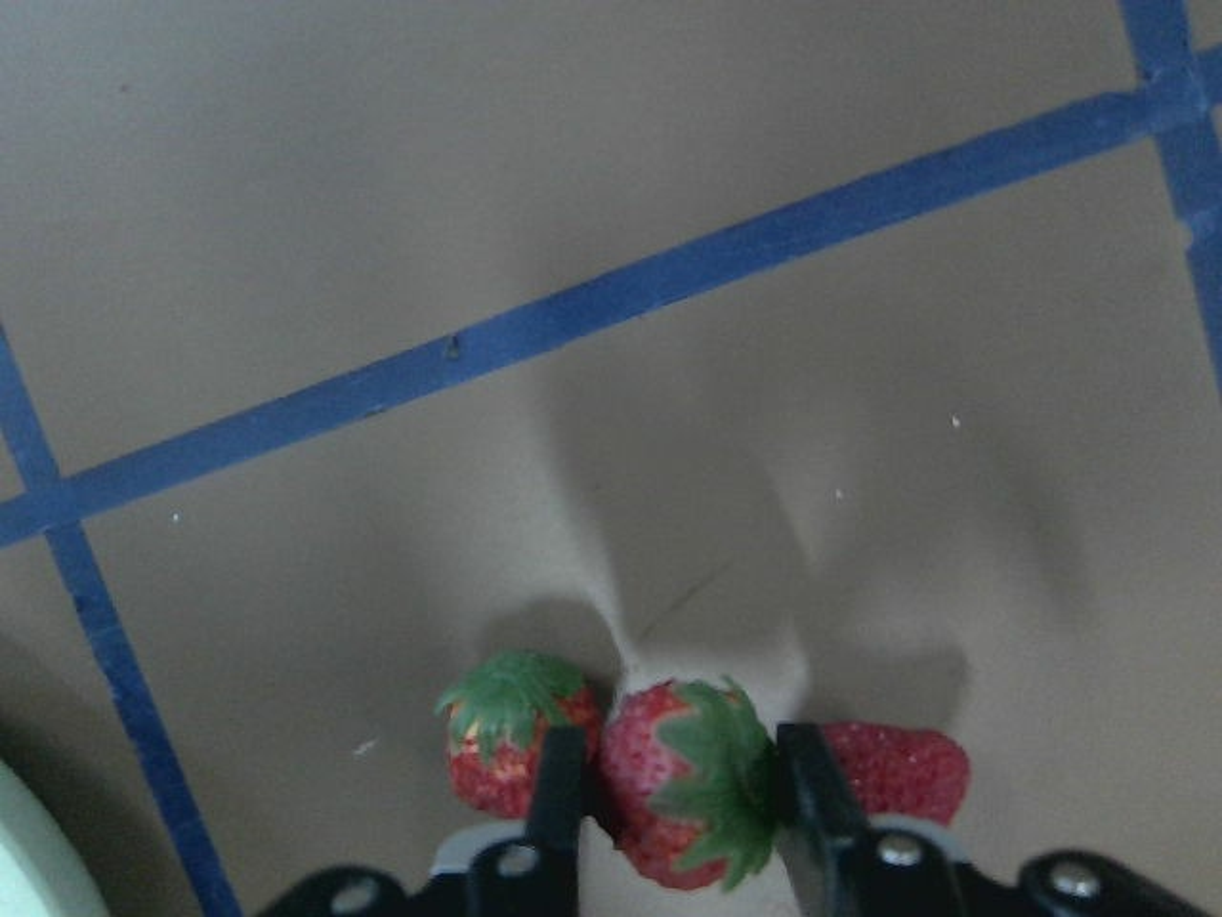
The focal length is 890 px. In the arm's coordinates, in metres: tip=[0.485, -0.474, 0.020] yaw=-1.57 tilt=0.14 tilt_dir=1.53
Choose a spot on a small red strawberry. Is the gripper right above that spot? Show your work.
Small red strawberry: at (506, 702)
Where the gripper would land: (681, 780)
Error right in the image ≈ -0.031 m
Error up in the image ≈ 0.014 m
Image right, in the arm's axes = (cos(yaw), sin(yaw)) = (cos(-1.57), sin(-1.57)) = (0.001, -1.000)
Image up, in the arm's axes = (-sin(yaw), cos(yaw)) = (1.000, 0.001)
Move = error right × image right + error up × image up = -0.031 × (0.001, -1.000) + 0.014 × (1.000, 0.001) = (0.014, 0.031) m
New position = tip + move = (0.485, -0.474) + (0.014, 0.031) = (0.499, -0.443) m
Length of the move = √(0.014² + 0.031²) = 0.034 m
Lined up (within 0.02 m)? 0.034 ≥ 0.02, so no
